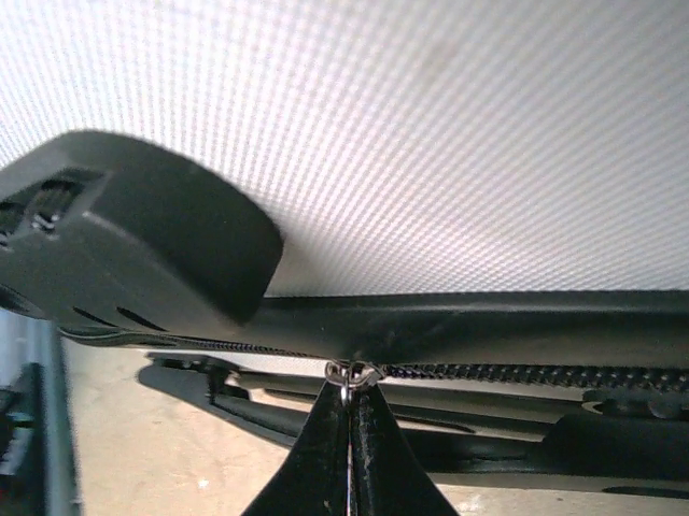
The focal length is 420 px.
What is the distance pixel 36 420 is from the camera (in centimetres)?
36.3

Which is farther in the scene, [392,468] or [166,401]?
[166,401]

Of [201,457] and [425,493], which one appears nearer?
[425,493]

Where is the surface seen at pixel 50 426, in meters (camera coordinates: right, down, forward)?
(-0.250, 0.145, 0.354)

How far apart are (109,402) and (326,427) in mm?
326

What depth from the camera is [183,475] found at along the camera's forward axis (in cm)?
24.3

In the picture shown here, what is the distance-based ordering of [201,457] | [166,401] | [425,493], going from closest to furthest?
[425,493], [201,457], [166,401]

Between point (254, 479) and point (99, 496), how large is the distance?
5.47 inches

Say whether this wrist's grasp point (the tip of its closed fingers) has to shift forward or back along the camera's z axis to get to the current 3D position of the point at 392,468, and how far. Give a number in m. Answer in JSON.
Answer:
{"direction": "back", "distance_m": 0.038}

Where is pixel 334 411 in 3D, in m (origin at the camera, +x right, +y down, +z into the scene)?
(-0.002, 0.028, 0.075)

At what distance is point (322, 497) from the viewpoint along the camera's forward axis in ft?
0.17

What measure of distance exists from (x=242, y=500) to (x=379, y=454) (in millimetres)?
188

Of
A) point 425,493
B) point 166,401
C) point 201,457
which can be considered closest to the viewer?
point 425,493

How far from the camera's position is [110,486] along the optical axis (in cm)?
27.4

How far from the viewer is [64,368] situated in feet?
1.31

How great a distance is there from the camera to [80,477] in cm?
29.8

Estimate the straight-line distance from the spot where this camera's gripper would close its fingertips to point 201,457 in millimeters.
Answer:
189

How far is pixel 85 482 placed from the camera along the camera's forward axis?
0.29 metres

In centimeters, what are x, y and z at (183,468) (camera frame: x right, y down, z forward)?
(-9.5, 12.5, 24.6)

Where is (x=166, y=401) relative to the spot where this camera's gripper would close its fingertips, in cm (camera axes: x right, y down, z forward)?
(-12.3, 6.7, 19.1)

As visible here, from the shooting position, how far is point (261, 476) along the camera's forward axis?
0.699 feet

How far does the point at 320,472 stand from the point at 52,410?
1.365 ft

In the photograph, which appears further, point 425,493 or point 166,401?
point 166,401

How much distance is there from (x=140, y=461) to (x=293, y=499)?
0.27 meters

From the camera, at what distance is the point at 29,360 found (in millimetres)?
447
